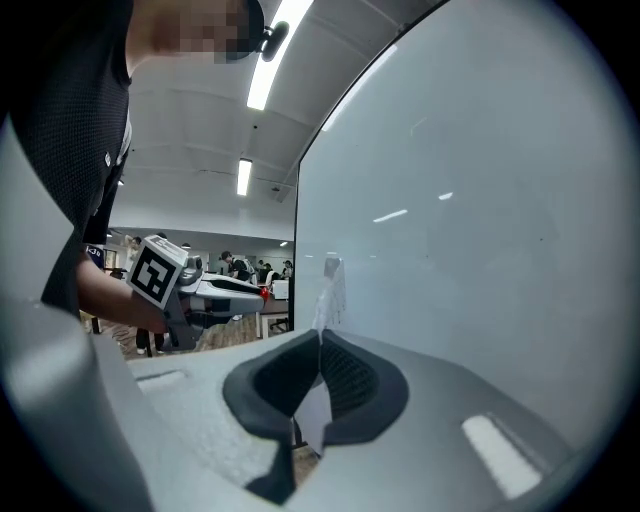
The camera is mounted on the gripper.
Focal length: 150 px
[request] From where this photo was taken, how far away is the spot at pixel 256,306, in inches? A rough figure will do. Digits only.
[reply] 9
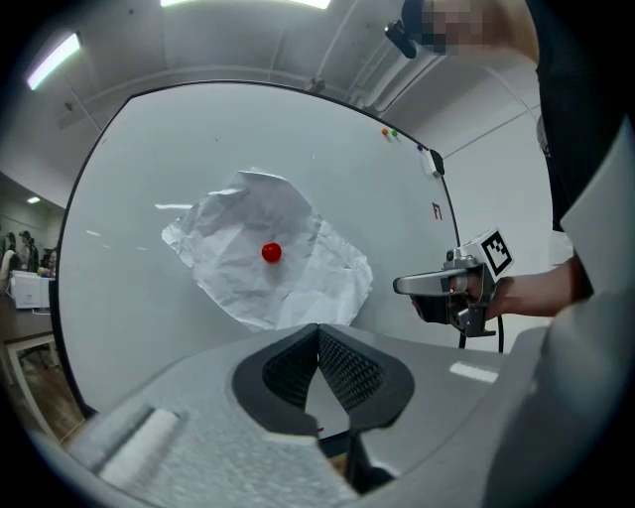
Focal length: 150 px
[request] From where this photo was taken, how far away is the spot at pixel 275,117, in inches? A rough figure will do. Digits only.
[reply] 11
